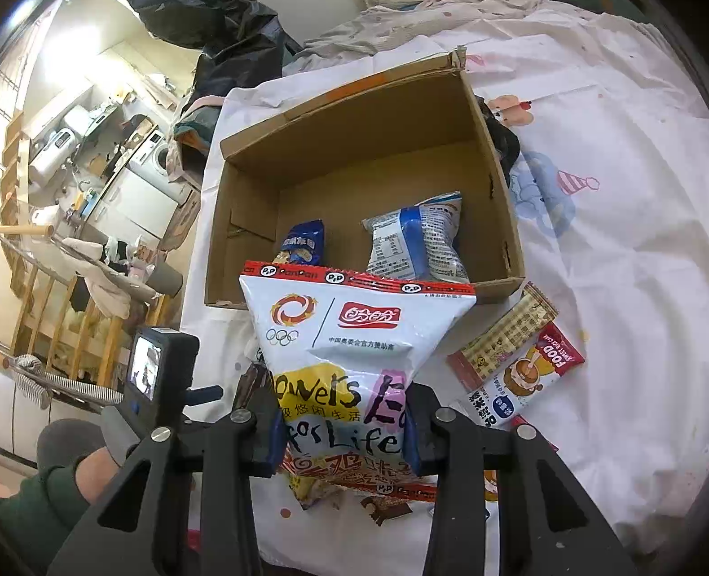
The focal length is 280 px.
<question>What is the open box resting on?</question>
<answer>A white sheet with cartoon prints</answer>
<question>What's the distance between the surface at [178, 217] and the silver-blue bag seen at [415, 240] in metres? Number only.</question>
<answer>2.812</answer>
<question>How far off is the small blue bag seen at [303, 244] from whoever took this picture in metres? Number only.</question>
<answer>0.291</answer>
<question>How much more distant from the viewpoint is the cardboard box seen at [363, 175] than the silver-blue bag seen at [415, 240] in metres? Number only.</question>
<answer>0.098</answer>
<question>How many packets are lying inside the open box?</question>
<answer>Two</answer>
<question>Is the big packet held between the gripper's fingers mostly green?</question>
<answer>No, it's mostly white</answer>
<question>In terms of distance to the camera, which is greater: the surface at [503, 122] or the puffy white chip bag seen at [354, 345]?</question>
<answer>surface at [503, 122]</answer>
